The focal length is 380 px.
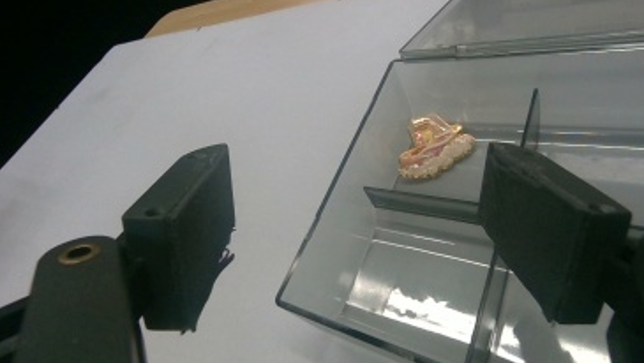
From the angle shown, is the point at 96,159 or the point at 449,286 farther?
the point at 96,159

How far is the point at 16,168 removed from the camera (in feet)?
1.50

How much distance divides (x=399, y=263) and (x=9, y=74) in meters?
0.83

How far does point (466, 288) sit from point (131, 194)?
10.27 inches

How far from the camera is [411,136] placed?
19.5 cm

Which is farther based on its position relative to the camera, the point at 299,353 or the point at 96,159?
the point at 96,159

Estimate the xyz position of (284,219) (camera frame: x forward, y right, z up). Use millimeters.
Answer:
(218, -21, -21)

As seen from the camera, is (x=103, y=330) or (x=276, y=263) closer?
(x=103, y=330)

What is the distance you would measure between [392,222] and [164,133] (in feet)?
0.80

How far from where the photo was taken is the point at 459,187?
0.18m

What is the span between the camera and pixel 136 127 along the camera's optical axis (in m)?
0.37

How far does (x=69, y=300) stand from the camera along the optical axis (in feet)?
0.19

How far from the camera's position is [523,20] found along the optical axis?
0.22 meters

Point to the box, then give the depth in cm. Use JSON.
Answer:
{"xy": [415, 270], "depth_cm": 16.5}

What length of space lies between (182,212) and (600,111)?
17.3 centimetres

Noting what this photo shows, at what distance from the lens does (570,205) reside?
2.71 inches

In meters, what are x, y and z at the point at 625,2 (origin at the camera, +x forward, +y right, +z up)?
(0.197, 0.162, 0.095)

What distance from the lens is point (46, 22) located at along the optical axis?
72.3cm
